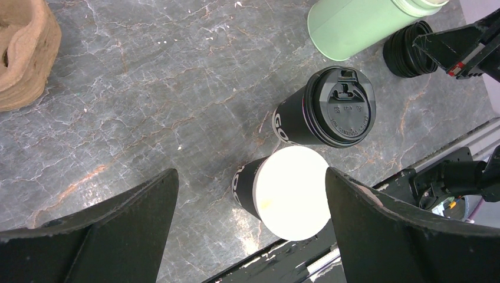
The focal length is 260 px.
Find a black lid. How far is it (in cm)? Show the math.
Position in the image: (342, 95)
Endpoints: (341, 67), (345, 145)
Apparent size = √((345 − 341)² + (145 − 67)²) = 78 px
Physical size ≈ 8.2 cm
Depth = focal length × physical size ÷ apparent size = 260 × 8.2 ÷ 78 = 27.3 cm
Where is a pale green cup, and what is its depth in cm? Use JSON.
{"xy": [349, 23], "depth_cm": 34.4}
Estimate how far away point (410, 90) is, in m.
0.49
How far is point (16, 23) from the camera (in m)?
0.22
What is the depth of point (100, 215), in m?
0.08
